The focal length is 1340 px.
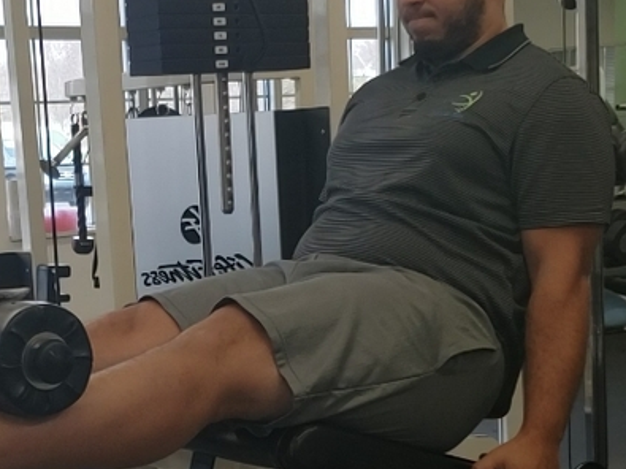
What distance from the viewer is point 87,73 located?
7.92 feet

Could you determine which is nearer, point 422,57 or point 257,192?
point 422,57

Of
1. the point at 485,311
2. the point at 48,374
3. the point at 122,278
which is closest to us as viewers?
the point at 48,374

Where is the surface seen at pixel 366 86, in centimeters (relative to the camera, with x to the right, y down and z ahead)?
(8, -23, 210)

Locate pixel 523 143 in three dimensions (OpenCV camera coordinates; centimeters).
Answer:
(28, -12, 185)

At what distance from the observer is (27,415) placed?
4.77 ft

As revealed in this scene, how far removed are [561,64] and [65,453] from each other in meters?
0.91

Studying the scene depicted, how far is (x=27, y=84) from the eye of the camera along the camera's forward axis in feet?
10.2

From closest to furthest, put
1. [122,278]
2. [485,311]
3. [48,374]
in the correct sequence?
[48,374]
[485,311]
[122,278]

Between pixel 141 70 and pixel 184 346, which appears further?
pixel 141 70

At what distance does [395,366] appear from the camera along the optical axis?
1.67 m

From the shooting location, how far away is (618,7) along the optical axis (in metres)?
8.57

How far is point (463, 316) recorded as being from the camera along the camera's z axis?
5.79 feet

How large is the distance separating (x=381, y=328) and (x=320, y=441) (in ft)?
0.62

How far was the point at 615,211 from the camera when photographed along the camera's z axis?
5.79m

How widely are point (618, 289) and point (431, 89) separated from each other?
4578 millimetres

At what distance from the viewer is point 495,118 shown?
73.6 inches

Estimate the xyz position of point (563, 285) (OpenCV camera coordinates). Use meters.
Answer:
(0.33, 0.07, 1.79)

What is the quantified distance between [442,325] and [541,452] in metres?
0.20

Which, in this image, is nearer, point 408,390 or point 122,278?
point 408,390

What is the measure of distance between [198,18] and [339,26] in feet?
0.98

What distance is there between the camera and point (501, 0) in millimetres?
1964

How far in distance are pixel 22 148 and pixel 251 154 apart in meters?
0.54
